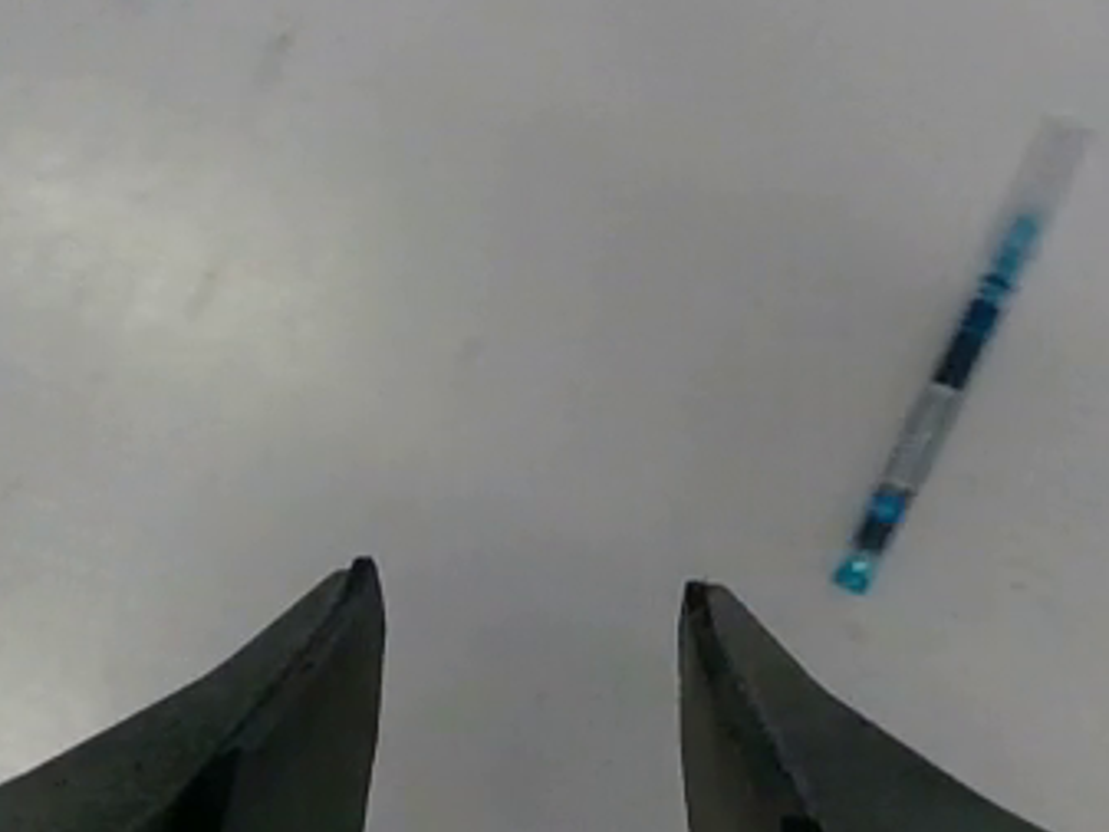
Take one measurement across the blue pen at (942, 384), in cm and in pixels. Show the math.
Actual size ≈ 14.2 cm
Edges: (846, 586), (1068, 123)
Size in pixels = √((1068 - 846)² + (586 - 123)²) = 513 px
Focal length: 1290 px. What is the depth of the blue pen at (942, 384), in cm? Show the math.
Depth = focal length × actual size / size in pixels = 1290 × 14.2 / 513 = 35.7 cm
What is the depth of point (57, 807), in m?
0.08
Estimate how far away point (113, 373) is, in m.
0.30
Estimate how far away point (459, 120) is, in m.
0.32
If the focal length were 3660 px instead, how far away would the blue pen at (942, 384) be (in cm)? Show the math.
Depth = focal length × actual size / size in pixels = 3660 × 14.2 / 513 = 101.3 cm
